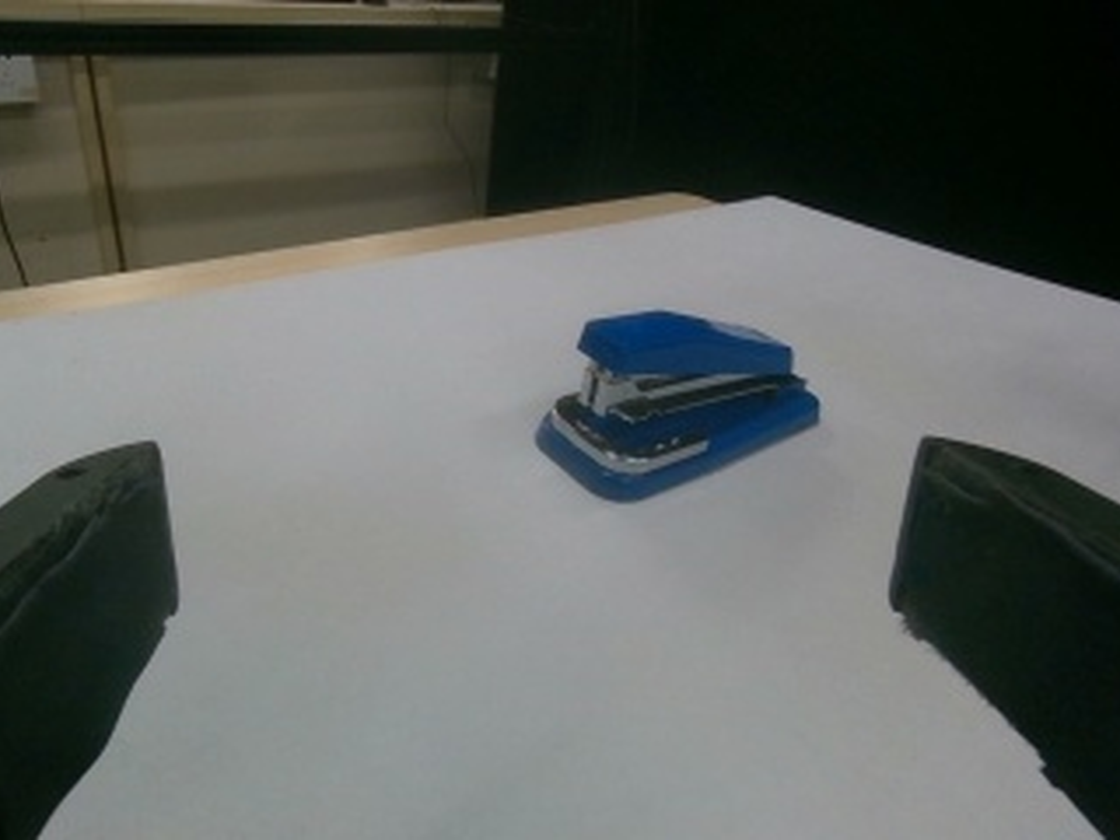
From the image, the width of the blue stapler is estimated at 7 cm.
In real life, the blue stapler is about 11 cm long.
